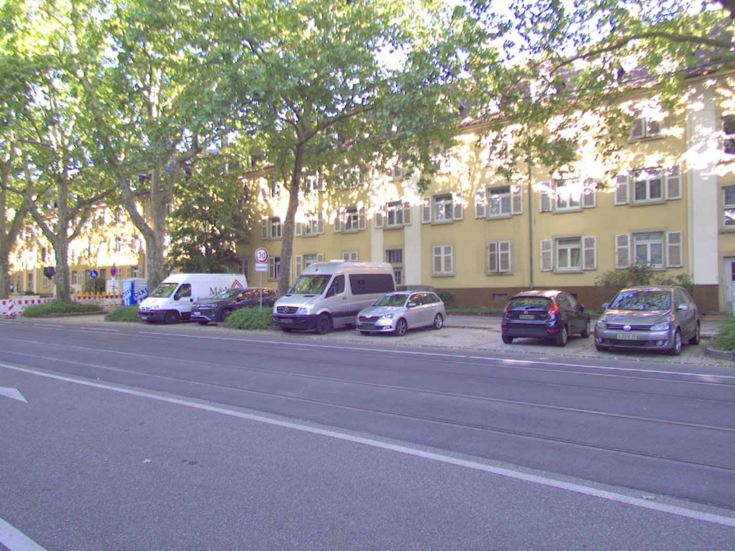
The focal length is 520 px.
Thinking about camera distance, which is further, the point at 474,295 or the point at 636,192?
the point at 474,295

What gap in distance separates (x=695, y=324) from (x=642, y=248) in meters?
12.2

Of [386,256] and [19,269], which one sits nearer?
[386,256]

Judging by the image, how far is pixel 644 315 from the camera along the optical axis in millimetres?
12531

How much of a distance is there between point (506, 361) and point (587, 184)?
1841 cm

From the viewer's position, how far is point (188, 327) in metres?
22.7

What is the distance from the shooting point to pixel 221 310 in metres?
22.5

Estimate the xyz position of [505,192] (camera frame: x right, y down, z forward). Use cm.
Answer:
(749, -439, 2903)

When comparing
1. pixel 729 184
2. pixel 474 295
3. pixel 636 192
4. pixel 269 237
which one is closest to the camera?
pixel 729 184

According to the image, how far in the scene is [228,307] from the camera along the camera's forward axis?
22843 millimetres

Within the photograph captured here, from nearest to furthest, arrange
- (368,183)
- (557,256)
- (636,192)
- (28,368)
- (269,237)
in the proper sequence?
1. (28,368)
2. (636,192)
3. (557,256)
4. (368,183)
5. (269,237)

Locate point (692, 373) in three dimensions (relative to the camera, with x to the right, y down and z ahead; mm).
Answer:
(5365, 1575, 9028)

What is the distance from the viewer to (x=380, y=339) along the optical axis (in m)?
17.0

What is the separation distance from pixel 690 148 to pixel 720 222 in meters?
3.39

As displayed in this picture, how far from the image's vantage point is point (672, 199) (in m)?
24.1

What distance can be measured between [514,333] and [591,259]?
1333 cm

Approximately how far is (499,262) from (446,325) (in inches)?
328

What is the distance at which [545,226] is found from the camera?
27.2 meters

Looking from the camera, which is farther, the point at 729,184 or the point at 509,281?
the point at 509,281

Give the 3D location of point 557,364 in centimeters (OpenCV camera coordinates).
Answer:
(361, 165, 1023)

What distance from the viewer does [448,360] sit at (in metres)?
10.8

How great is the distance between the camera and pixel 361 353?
1219 centimetres

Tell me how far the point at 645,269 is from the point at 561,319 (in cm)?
1171
